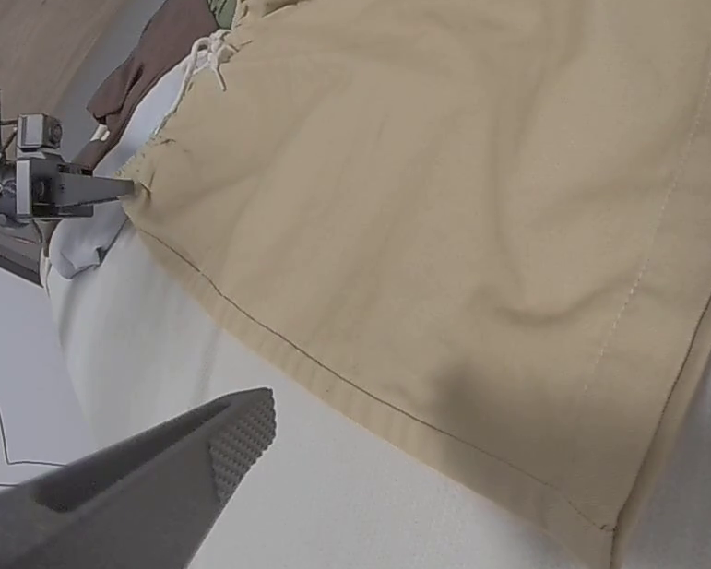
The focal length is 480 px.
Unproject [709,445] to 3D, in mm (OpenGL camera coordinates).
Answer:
(80, -44, -95)

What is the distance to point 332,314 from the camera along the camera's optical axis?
0.692 ft

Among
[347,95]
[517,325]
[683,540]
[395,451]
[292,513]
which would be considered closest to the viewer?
[683,540]

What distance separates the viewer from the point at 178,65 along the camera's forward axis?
1.645ft

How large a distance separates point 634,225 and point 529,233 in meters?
0.04

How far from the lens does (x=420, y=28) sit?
21.4 centimetres

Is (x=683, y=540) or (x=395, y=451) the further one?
(x=395, y=451)

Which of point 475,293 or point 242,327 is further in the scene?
point 242,327

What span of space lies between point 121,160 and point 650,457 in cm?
55.1

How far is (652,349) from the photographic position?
110 millimetres

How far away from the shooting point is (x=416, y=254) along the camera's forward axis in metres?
0.18

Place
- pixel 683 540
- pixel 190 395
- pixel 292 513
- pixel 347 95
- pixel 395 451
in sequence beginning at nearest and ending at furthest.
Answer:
pixel 683 540 → pixel 395 451 → pixel 292 513 → pixel 347 95 → pixel 190 395

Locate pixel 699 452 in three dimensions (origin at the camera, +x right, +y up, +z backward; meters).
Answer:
(0.078, -0.045, -0.096)

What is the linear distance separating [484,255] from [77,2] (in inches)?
43.01

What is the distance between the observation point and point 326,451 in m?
0.19

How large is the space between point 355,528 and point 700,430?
0.12 m

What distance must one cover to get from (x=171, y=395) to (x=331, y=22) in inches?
9.87

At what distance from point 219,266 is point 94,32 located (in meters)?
0.92

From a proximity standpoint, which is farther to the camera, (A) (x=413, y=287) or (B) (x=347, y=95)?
(B) (x=347, y=95)

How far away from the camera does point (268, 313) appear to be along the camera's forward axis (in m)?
0.24

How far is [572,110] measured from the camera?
0.14 meters

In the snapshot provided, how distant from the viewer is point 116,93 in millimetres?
607

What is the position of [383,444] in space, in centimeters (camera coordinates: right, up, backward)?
(0.8, -5.6, -17.3)
